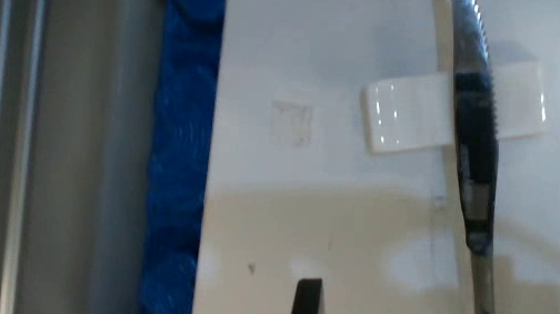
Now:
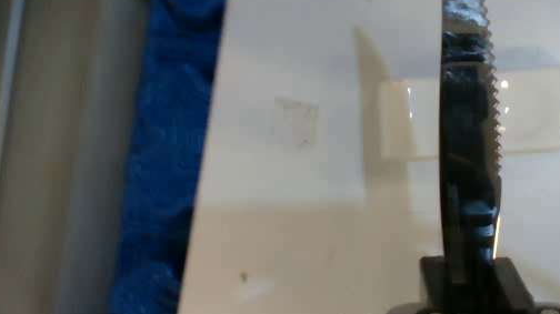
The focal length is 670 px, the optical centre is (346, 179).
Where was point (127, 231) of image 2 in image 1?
[153, 226]
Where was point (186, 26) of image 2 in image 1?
[197, 29]
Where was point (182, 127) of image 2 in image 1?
[199, 126]
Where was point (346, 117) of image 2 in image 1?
[338, 115]
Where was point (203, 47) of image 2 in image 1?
[215, 48]
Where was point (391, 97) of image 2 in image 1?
[378, 95]
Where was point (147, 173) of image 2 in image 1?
[168, 171]
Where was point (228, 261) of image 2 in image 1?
[237, 253]
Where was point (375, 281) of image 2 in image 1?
[372, 266]
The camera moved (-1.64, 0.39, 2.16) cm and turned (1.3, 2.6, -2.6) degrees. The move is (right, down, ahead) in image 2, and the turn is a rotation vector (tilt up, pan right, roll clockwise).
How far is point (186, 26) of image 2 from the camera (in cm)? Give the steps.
In image 1: (197, 29)
Lens distortion: small
With the camera's turn undone = (197, 29) rotated by (-1.3, -2.6, 2.6) degrees = (172, 36)
Shift in x = 172 - 186 = -14 px
Pixels from centre = 172 - 346 = -174 px
Depth = (focal length · move right - pixels from centre · move ahead) / shift = (670 · (-1.64) - (-174) · 2.16) / (-14) = (-1098.8 - (-375.84)) / (-14) = -722.96 / (-14) = 51.6 cm
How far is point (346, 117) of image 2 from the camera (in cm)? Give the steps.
In image 1: (338, 115)
Lens distortion: small
With the camera's turn undone = (338, 115) rotated by (-1.3, -2.6, 2.6) degrees = (310, 129)
Shift in x = 310 - 346 = -36 px
Pixels from centre = 310 - 346 = -36 px
Depth = (focal length · move right - pixels from centre · move ahead) / shift = (670 · (-1.64) - (-36) · 2.16) / (-36) = (-1098.8 - (-77.76)) / (-36) = -1021.04 / (-36) = 28.4 cm
